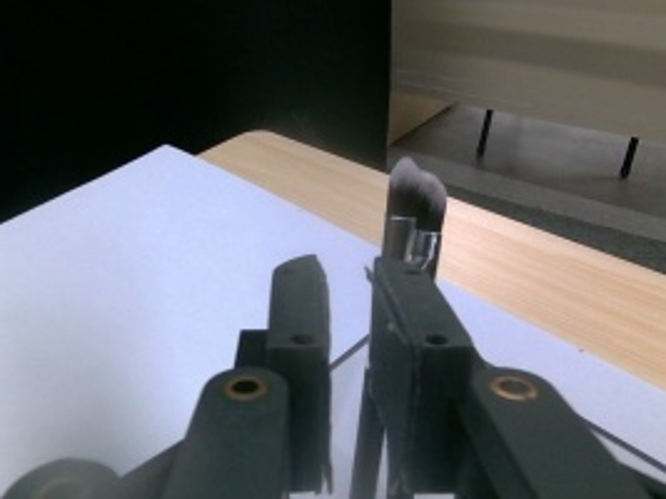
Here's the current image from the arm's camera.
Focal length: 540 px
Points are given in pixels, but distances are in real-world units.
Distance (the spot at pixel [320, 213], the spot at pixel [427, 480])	34.0 cm
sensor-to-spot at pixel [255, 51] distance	94.1 cm
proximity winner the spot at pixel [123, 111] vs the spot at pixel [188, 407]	The spot at pixel [188, 407]
